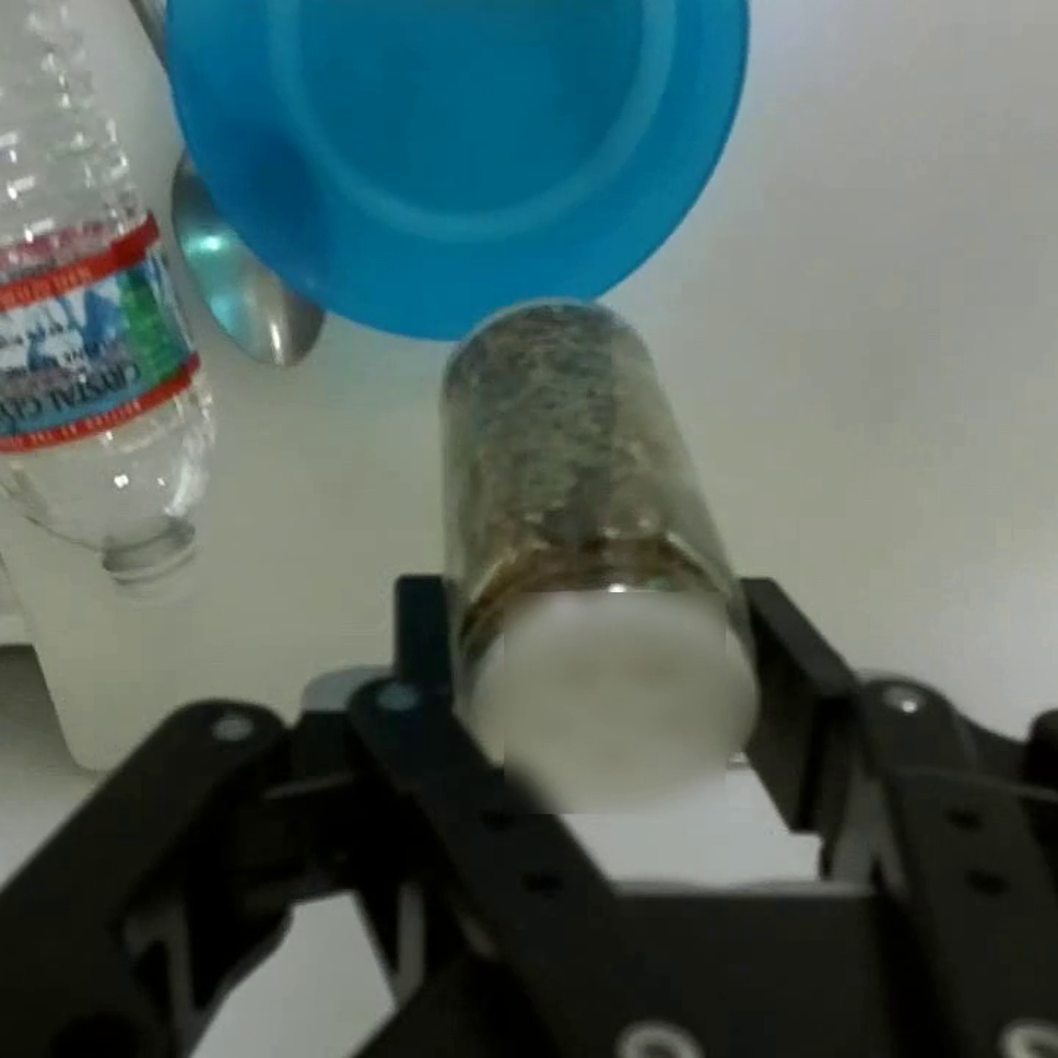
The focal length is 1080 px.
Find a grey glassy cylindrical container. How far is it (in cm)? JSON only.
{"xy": [601, 619], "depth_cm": 13.1}
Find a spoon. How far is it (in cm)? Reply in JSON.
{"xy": [268, 318], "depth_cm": 27.6}
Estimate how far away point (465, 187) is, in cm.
27.6
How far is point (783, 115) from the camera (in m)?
0.264
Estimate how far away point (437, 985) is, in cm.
8.6
